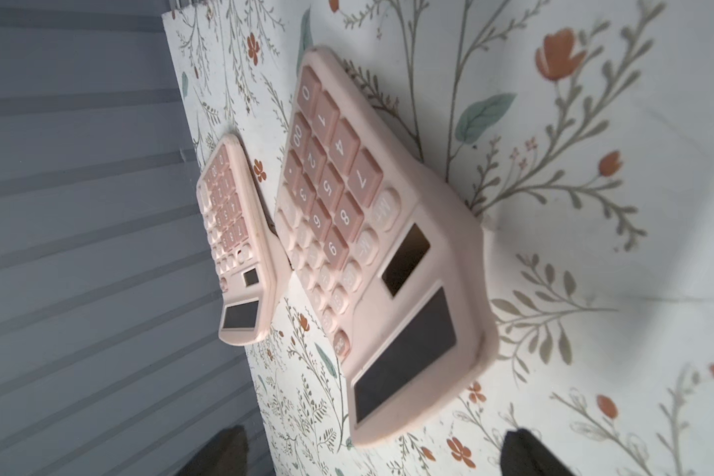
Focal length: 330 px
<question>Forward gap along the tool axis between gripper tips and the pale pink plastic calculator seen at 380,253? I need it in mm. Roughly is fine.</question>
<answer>60</answer>
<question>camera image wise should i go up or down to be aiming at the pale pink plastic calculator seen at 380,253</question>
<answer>up</answer>
